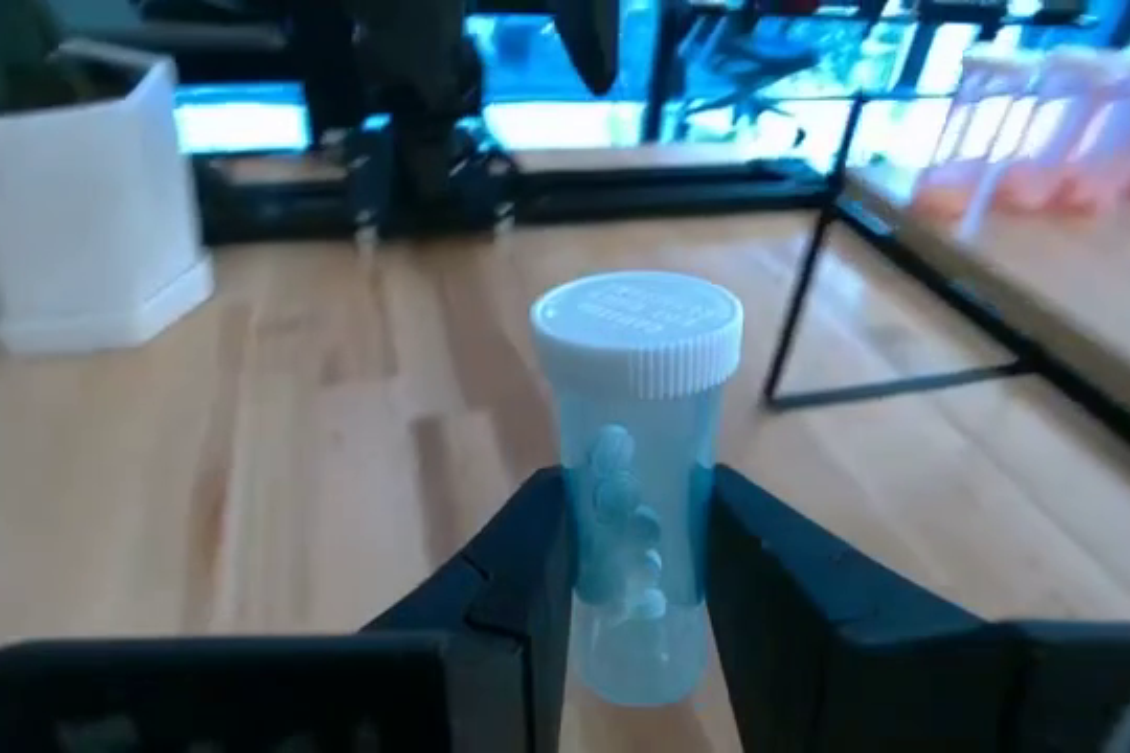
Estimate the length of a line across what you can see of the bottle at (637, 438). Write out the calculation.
Physical span: about 6.6 cm
Edge pixels: (637, 272), (637, 703)
Span in pixels = 703 - 272 = 431 px
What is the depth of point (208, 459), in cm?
33.8
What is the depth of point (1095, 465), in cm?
38.8
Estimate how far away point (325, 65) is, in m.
0.79
